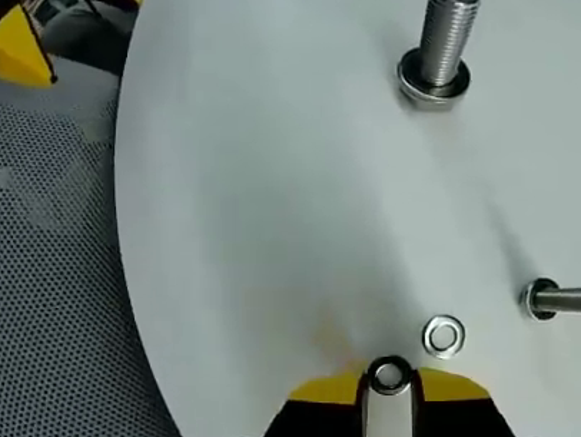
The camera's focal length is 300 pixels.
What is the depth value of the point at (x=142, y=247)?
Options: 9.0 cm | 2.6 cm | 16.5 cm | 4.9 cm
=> 16.5 cm
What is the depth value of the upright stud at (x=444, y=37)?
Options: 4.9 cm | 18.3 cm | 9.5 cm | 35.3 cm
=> 9.5 cm
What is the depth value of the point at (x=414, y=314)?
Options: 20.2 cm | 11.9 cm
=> 11.9 cm
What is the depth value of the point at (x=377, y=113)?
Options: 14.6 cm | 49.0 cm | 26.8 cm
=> 14.6 cm
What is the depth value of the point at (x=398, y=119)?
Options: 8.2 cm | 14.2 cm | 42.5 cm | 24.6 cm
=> 14.2 cm
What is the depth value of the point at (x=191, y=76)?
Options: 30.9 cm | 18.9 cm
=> 18.9 cm
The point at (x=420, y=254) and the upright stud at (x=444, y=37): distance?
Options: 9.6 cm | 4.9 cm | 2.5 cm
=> 9.6 cm
